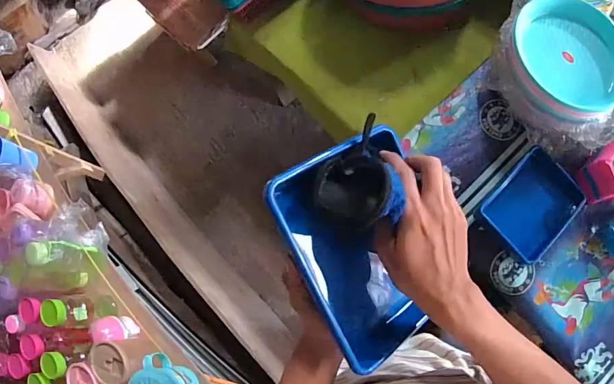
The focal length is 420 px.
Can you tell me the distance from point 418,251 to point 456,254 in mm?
42

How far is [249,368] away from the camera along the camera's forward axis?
4.070 feet

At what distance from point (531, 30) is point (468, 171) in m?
0.37

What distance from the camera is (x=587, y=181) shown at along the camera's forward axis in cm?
83.3

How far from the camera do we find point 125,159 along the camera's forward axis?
1.57 metres

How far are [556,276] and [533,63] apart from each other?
49.7cm

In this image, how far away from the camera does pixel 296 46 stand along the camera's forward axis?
110.2 cm

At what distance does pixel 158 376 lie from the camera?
677mm

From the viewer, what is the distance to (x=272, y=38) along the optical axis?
3.696ft

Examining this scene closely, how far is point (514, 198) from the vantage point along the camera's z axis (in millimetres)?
854

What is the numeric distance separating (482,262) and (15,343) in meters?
1.09

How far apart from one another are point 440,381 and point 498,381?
0.293 feet

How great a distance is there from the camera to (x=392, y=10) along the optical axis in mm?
1079

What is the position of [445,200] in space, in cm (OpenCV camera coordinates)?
(13.1, 0.7, 38.4)

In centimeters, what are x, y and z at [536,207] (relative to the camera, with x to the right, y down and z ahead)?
(51.4, 3.1, 84.6)

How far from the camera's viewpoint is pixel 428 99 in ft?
3.27

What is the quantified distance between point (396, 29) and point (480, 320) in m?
0.90

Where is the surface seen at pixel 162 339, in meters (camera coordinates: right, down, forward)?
(-0.337, 0.334, 0.882)
